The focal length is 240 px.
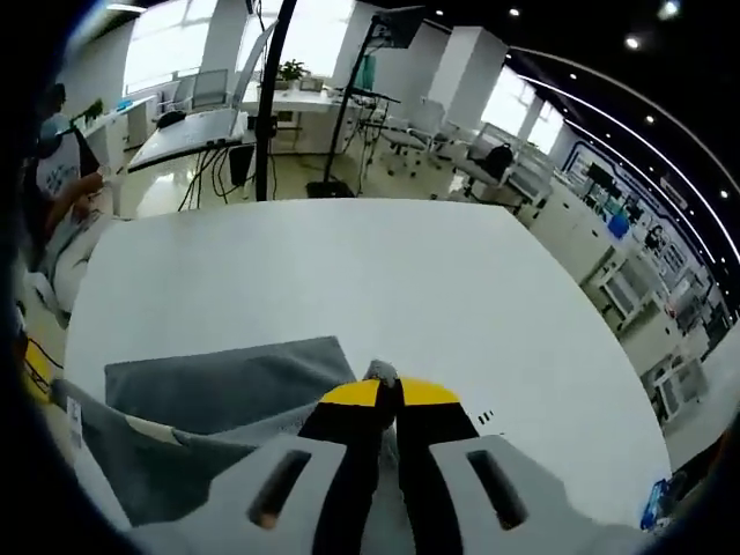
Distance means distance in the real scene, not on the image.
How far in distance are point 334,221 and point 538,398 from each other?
47.5 cm

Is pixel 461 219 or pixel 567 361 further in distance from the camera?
pixel 461 219

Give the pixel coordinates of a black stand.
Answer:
(268, 98)

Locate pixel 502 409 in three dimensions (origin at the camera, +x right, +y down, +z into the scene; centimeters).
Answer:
(16.3, 19.2, 26.7)

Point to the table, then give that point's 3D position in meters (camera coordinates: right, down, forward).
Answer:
[347,278], at (-0.053, 0.012, 0.363)

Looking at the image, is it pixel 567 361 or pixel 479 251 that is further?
pixel 479 251

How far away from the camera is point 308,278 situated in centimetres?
34.2

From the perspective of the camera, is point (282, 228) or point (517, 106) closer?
point (282, 228)

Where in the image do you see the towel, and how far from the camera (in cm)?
(220, 387), 19.7 cm

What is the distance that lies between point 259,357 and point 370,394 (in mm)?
200

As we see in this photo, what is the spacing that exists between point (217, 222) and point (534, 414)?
2.016 feet

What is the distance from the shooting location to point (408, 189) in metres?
2.371

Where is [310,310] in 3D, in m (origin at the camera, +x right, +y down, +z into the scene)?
(-0.094, 0.052, 0.305)

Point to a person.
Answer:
(52,174)

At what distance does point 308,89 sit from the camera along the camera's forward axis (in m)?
2.032

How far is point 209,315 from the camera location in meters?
0.250

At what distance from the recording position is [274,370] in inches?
9.19

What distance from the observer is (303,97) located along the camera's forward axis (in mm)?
1615

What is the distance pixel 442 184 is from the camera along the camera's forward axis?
2.762 m

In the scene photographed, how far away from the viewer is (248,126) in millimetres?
445

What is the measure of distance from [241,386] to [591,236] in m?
2.520
